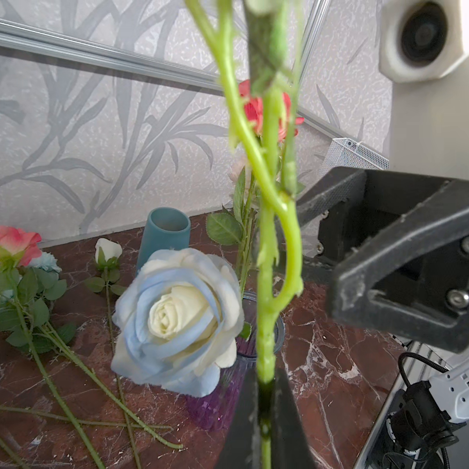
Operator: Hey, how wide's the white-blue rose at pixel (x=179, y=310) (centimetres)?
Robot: about 7.2 centimetres
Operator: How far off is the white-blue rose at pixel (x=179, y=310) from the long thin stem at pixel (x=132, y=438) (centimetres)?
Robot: about 38.4 centimetres
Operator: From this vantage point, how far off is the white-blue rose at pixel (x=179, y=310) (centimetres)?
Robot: about 14.5 centimetres
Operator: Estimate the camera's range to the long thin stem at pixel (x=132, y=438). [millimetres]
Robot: about 394 millimetres
